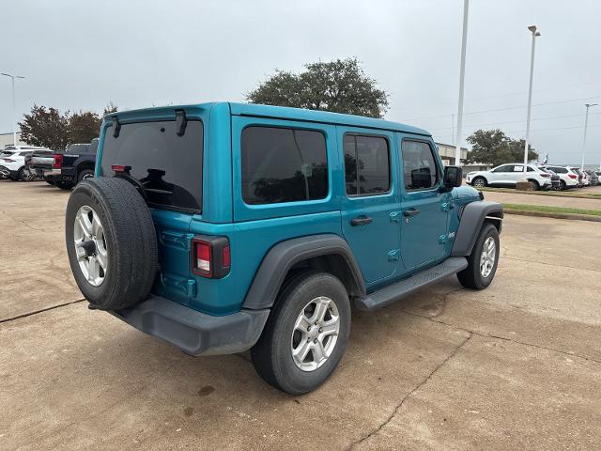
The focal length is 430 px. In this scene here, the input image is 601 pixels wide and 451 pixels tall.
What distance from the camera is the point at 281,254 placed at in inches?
101

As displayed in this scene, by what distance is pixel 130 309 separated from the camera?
2.77 m

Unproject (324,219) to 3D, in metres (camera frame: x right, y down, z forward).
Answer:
(0.16, -0.04, 2.93)

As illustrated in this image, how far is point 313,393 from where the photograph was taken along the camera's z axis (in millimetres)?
2900

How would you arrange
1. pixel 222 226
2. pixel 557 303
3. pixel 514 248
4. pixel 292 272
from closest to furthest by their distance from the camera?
pixel 222 226, pixel 292 272, pixel 557 303, pixel 514 248

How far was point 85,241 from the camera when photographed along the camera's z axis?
9.04 ft

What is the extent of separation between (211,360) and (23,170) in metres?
21.2

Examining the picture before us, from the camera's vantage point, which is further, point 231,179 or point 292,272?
point 292,272

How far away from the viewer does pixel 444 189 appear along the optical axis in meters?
4.34

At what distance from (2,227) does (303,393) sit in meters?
8.34

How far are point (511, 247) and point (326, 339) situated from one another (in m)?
6.03

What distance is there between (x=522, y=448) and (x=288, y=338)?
1.44m

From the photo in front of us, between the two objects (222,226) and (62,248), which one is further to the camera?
(62,248)

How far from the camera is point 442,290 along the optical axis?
5121 mm

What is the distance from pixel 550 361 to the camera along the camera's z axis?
3363mm

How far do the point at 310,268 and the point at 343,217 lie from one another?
1.46 feet

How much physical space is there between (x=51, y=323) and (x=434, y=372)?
345cm

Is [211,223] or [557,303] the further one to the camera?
[557,303]

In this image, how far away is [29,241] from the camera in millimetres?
7348

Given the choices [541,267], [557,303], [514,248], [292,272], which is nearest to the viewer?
[292,272]

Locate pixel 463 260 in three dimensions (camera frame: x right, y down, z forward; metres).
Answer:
(1.79, 0.39, 4.67)

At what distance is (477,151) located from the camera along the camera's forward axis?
230 feet

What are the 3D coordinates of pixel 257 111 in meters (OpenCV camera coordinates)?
(-0.26, -0.69, 2.59)
